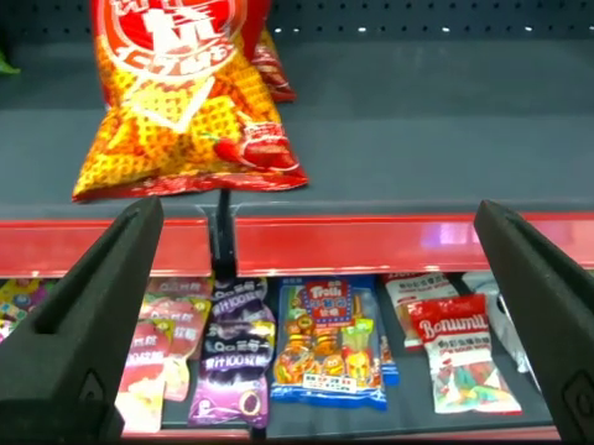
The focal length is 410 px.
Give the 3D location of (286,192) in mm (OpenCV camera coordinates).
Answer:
(-6, -17, 235)

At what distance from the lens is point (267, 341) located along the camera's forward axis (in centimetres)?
52.4

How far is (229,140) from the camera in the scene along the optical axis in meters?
0.22

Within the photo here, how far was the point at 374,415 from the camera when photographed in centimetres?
47.2

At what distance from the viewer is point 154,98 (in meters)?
0.20

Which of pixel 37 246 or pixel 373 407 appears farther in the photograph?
pixel 373 407

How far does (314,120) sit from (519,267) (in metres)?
0.22

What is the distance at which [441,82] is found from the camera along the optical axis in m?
0.34

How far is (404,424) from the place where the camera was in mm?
467

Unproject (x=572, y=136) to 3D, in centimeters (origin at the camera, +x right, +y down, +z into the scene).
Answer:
(19.0, -5.9, 28.5)

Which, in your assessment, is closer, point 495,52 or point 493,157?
point 493,157

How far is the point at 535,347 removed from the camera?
0.311 feet

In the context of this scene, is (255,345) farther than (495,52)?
Yes

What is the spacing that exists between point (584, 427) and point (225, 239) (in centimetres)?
18.3

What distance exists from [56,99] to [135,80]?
0.15 metres

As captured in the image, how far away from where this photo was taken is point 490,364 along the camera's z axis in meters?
0.50

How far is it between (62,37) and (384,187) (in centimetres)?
35.3

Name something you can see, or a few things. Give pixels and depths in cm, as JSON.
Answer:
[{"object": "red snack bag", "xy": [187, 105], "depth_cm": 20.7}]
